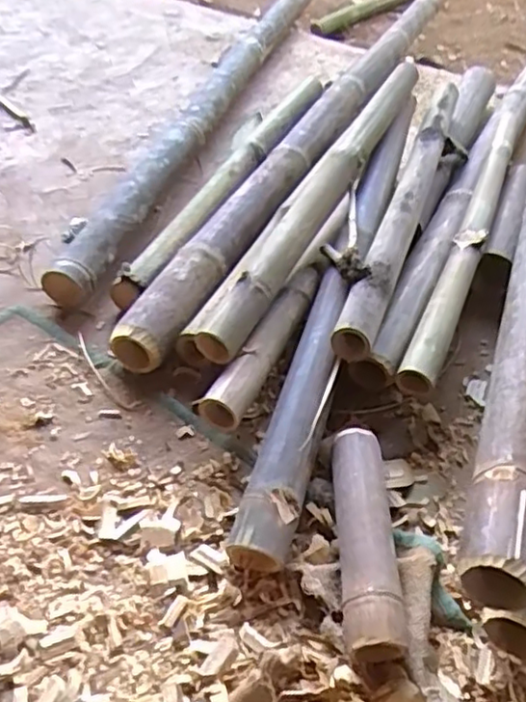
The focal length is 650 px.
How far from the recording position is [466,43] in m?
2.02

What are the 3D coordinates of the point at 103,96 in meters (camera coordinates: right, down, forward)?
(-0.290, -0.461, 1.218)

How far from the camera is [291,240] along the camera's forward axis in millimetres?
791

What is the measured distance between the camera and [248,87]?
1.23 metres

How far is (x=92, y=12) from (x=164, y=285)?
968mm

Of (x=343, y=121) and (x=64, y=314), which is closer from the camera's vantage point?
(x=64, y=314)

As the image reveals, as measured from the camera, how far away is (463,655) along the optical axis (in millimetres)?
562

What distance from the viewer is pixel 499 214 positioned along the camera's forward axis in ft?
3.08

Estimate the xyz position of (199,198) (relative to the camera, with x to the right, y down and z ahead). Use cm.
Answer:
(-9.0, -21.9, 95.3)

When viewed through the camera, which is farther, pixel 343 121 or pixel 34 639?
pixel 343 121

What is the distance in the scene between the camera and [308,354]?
729mm

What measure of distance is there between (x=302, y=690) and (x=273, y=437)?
0.23m

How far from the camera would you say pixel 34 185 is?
1.01m

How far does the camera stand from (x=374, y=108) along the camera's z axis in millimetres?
981

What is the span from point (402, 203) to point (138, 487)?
1.609 feet

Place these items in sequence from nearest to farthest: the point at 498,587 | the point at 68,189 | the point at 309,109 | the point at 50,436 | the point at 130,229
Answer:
the point at 498,587 < the point at 50,436 < the point at 130,229 < the point at 68,189 < the point at 309,109

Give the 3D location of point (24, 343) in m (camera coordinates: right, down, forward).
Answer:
(-0.283, -0.008, 0.785)

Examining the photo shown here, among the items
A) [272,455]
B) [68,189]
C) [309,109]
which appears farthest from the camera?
[309,109]

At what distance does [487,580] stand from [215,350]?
38.1 cm

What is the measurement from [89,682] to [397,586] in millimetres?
273

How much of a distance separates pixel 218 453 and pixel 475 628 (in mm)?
306

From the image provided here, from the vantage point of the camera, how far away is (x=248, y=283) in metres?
0.74

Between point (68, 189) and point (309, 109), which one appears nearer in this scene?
point (68, 189)
